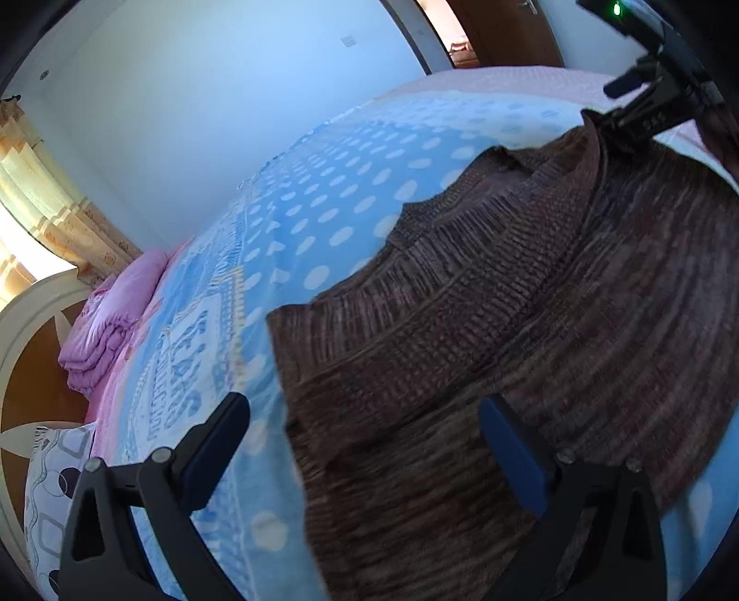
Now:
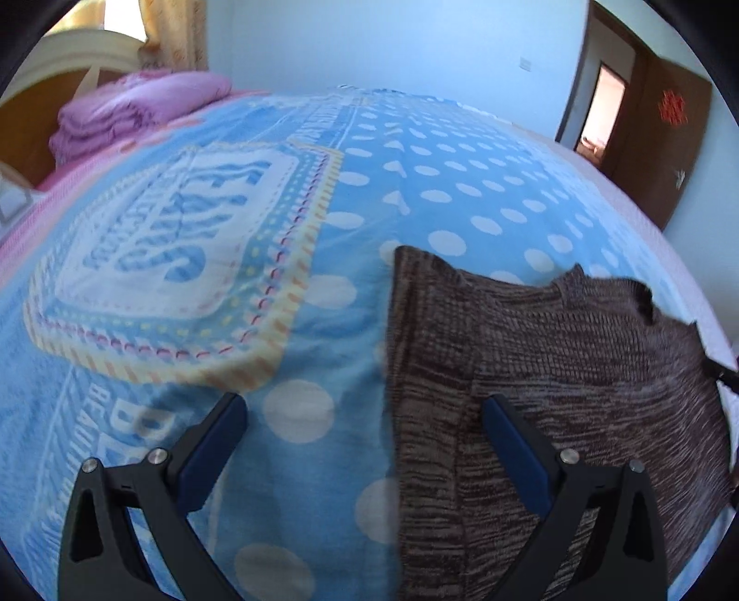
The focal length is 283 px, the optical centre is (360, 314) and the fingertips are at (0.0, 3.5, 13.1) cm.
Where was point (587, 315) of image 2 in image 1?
[421, 241]
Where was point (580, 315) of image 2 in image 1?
[413, 248]
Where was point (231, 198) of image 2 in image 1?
[198, 350]
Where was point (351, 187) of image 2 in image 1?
[252, 288]
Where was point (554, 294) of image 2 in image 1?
[388, 250]
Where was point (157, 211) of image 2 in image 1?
[169, 384]
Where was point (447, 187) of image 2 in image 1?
[312, 228]
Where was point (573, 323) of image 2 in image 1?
[405, 264]
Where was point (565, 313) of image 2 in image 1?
[401, 258]
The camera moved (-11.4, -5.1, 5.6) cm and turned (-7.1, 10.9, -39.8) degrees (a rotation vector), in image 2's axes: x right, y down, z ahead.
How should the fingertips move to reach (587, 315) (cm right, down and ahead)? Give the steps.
Same point in image 1: (421, 241)
Lens distortion: too large to triangulate
Depth by eye: about 15.3 cm
Right of the camera: about 16.1 cm
Down from the camera: about 0.0 cm
Offset = (right, down, depth) - fingertips = (16.1, 0.0, 15.3) - (0.0, 3.5, 13.1) = (16.1, -3.5, 2.2) cm
If I closed now, would that point be between the fingertips? no
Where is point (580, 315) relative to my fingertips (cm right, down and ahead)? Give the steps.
Same point in image 1: (413, 248)
Lens distortion: too large to triangulate
Depth by eye: about 15.3 cm
Right of the camera: about 15.3 cm
Down from the camera: about 0.0 cm
Offset = (right, down, depth) - fingertips = (15.3, 0.0, 15.3) - (0.0, 3.5, 13.1) = (15.3, -3.5, 2.2) cm
If I closed now, would that point be between the fingertips? no
